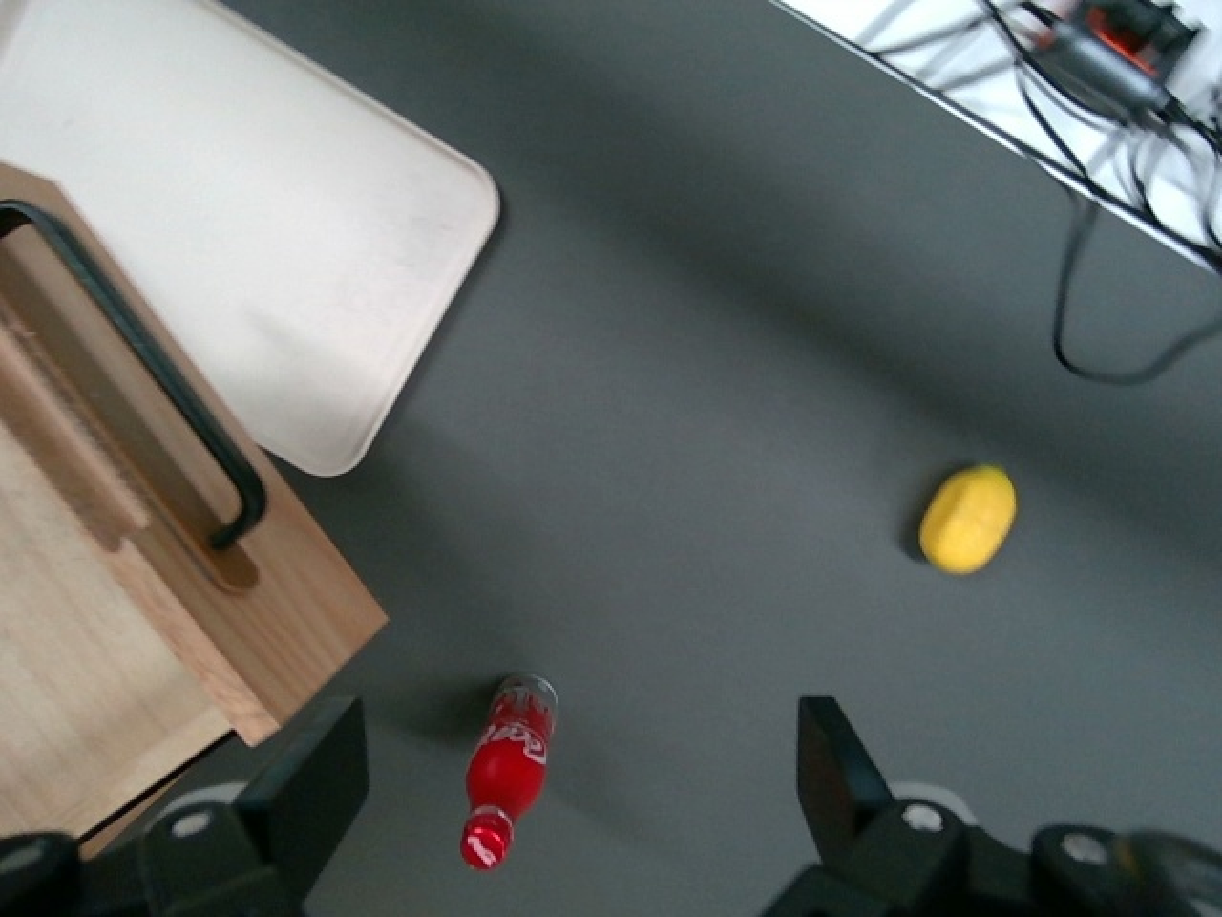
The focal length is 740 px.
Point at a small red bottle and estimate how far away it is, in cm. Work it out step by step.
Pixel: (506, 768)
Edges: (470, 760), (543, 784)
Apparent size = sqrt((543 - 470)^2 + (784 - 760)^2) = 77 px
Physical size ≈ 5.1 cm
Distance from the camera = focal length * physical size / apparent size = 740 * 5.1 / 77 = 49.0 cm
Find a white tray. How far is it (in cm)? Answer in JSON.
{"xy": [298, 230], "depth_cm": 55.5}
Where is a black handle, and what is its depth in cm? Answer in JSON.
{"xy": [20, 214], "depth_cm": 29.0}
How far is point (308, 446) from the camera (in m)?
0.576
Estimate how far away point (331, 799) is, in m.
0.126
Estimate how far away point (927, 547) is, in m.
0.563
